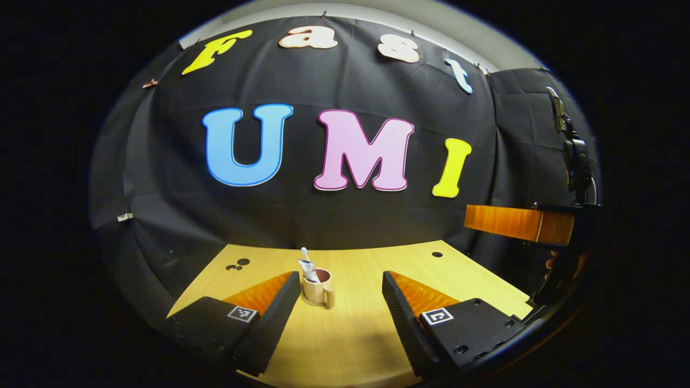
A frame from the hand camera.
**Question:** Say the depth of pixel x=287, y=133.
**Answer:** around 51.9 cm

**Question:** How far does the camera sit from the beige cup at x=318, y=292?
**Answer:** around 38.2 cm

**Question:** which one is more distant pixel x=434, y=155 or pixel x=264, y=272
**Answer:** pixel x=434, y=155

**Question:** From the camera's point of view, which is nearer: pixel x=428, y=309 or pixel x=200, y=172?
**Answer:** pixel x=428, y=309

**Question:** Find out if pixel x=366, y=277 is farther than 100 cm from the camera
Return a boolean.
**Answer:** false

**Question:** Depth reading at pixel x=250, y=160?
**Answer:** around 51.1 cm

